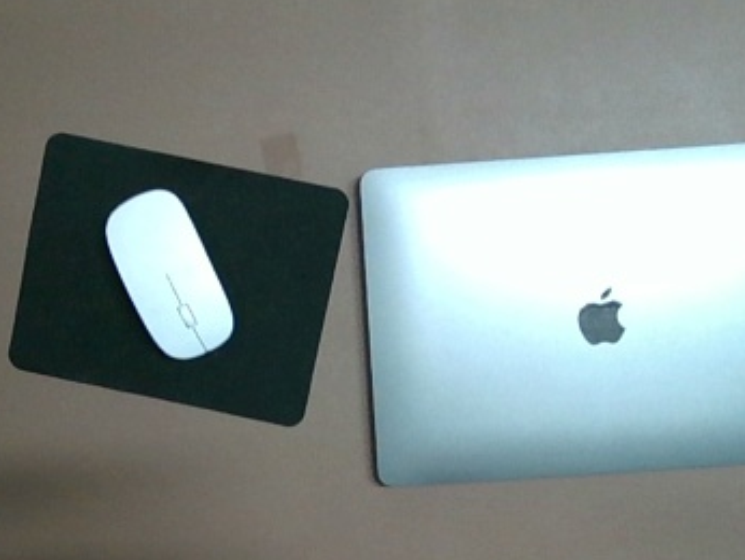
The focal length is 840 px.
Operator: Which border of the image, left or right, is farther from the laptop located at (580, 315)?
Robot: left
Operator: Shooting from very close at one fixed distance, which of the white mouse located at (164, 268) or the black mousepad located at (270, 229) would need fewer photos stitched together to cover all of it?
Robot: the white mouse
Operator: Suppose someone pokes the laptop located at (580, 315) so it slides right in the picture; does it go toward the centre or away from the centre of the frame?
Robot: away from the centre
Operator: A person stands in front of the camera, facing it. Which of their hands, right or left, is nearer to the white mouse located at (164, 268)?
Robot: right
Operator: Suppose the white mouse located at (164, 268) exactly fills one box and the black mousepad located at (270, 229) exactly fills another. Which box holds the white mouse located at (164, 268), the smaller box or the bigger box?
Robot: the smaller box
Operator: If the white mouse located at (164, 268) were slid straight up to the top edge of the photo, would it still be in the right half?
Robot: no
